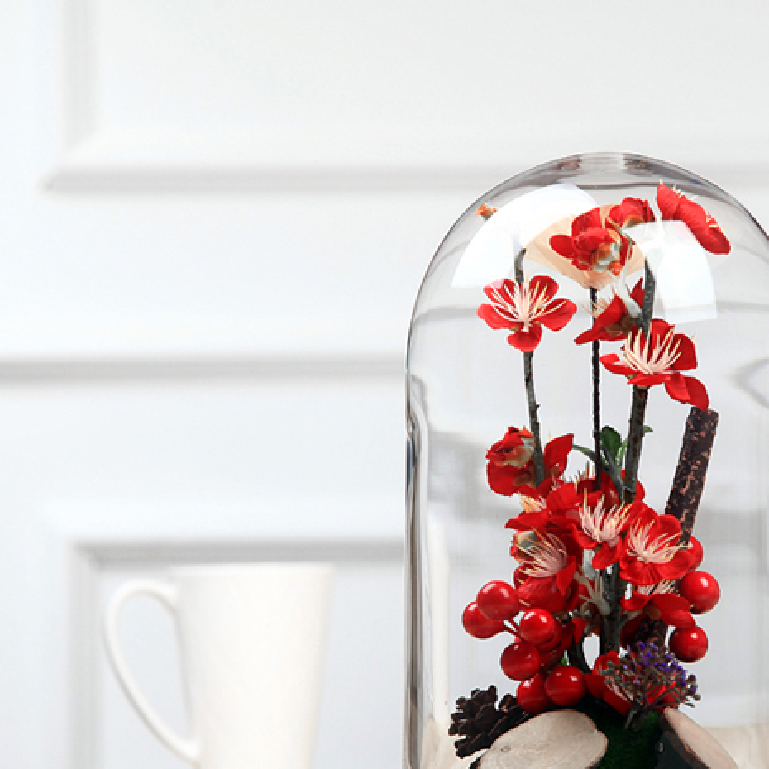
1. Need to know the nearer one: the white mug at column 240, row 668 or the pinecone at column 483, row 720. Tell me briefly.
I'd say the pinecone.
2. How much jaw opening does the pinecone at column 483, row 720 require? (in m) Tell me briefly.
Looks like 0.026 m.
